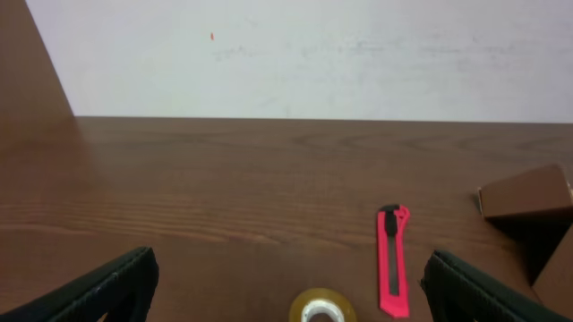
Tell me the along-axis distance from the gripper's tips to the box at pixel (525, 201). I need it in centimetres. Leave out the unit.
16.4
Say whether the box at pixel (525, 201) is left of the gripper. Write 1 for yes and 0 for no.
0
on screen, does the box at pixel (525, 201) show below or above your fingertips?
above
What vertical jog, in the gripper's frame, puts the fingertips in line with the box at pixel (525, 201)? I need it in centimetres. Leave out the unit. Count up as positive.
-8.6
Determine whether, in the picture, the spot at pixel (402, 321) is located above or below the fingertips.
below
